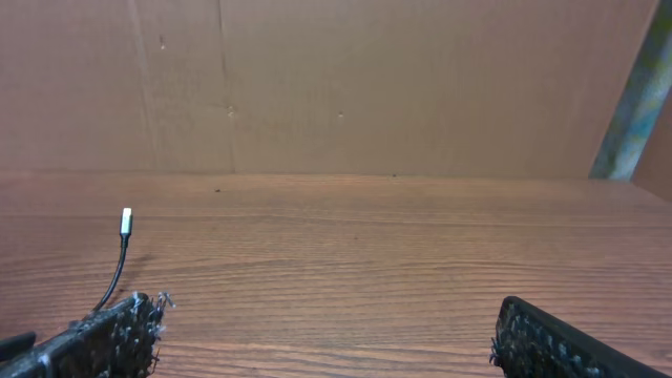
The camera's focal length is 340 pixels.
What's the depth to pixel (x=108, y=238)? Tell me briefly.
The camera depth at pixel (x=108, y=238) is 44.2cm.
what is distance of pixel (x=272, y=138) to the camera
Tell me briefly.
Pixel (x=272, y=138) has a depth from the camera of 60.9cm.
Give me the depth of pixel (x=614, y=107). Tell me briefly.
The depth of pixel (x=614, y=107) is 57.7cm.
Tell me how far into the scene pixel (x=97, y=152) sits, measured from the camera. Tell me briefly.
The depth of pixel (x=97, y=152) is 62.5cm.
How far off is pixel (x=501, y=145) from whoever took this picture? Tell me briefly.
The z-distance from the camera to pixel (x=501, y=145) is 60.8cm.
